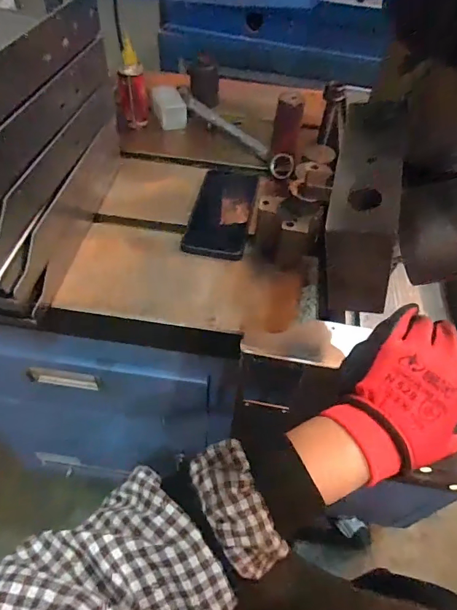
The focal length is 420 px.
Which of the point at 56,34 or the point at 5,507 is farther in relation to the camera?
the point at 5,507

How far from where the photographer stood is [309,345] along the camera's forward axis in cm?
38.6

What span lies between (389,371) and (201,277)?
24.9cm

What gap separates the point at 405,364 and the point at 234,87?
0.888 metres

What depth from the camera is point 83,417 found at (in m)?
0.896

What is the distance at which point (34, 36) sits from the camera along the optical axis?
35.6 cm

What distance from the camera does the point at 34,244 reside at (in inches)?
16.14

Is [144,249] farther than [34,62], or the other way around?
[144,249]

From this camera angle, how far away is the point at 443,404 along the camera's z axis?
29.2 centimetres

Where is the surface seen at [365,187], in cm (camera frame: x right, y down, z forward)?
(4.8, -4.1, 14.6)

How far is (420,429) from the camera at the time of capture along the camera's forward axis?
0.940 feet

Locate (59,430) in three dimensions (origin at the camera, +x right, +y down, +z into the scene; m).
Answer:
(-0.359, 0.266, 0.887)

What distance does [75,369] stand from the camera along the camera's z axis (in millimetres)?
543

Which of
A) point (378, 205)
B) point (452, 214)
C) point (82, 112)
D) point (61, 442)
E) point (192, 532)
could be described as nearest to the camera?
point (378, 205)

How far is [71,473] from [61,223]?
0.675 m

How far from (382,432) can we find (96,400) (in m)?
0.733

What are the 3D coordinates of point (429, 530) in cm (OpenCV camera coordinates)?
(50.6, 56.9, 105.4)

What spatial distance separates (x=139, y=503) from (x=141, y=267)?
0.984 ft

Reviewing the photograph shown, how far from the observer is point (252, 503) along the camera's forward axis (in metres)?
0.255

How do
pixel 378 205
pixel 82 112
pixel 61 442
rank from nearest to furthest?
pixel 378 205, pixel 82 112, pixel 61 442

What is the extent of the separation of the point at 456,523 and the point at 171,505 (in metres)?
1.042

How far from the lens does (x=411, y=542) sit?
39.14 inches

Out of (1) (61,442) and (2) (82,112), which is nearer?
(2) (82,112)
